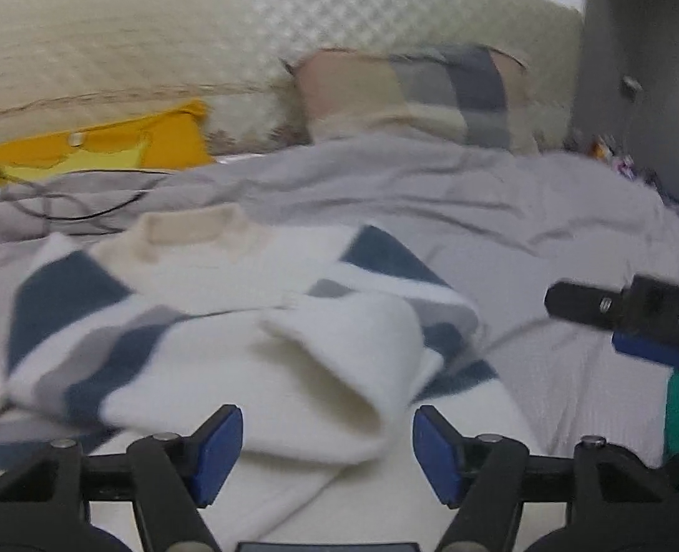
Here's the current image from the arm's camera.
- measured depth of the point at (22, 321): 36.2 centimeters
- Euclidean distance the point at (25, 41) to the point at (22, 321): 90.1 centimeters
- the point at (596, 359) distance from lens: 43.7 centimeters
